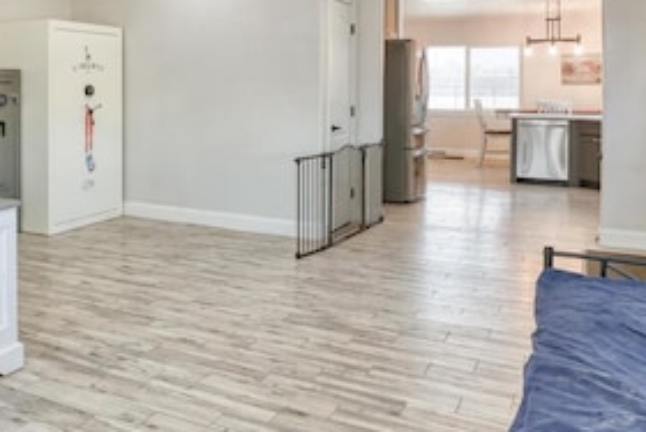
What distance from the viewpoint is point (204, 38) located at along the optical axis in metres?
6.63

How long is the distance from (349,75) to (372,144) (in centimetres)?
76

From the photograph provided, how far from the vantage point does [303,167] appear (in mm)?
6270

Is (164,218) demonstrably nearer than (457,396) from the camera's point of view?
No

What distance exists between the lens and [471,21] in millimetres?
12611

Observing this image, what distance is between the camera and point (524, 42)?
12.3m

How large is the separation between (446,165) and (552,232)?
5278mm

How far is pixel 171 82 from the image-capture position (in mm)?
6861

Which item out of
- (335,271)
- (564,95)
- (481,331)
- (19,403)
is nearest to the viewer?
(19,403)

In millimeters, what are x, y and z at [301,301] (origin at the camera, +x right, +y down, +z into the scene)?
(-160, 530, 4598)

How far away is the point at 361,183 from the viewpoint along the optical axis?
273 inches

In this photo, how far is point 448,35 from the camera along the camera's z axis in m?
12.8

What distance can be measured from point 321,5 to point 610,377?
4.89m

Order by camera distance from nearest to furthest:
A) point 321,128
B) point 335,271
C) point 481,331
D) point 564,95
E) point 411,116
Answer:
point 481,331
point 335,271
point 321,128
point 411,116
point 564,95

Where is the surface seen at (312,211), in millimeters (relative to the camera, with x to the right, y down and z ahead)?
(-115, -75, 6415)

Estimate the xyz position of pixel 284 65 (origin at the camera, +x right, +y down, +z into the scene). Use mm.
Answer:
(-371, -1447, 6327)

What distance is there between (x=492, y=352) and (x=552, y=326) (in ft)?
5.43

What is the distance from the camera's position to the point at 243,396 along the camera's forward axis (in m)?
3.24

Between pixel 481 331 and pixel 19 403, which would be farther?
pixel 481 331

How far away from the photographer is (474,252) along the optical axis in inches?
234

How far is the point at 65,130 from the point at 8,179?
0.71 m

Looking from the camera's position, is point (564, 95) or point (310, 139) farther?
point (564, 95)

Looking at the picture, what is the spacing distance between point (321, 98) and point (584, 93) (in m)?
7.45
